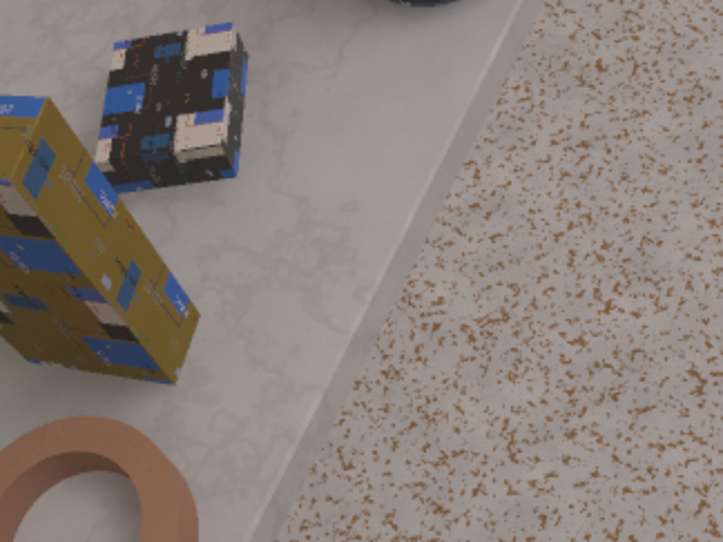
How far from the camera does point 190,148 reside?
59.5cm

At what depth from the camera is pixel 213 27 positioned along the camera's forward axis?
63.7 cm

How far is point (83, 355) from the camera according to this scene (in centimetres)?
55.3

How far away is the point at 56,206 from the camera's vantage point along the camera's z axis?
0.446 meters

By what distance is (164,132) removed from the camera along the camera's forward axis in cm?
60.5

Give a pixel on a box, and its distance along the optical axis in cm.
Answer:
(172,110), 61.2 cm

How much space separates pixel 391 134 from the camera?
607mm

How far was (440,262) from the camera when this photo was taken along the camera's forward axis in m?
1.491
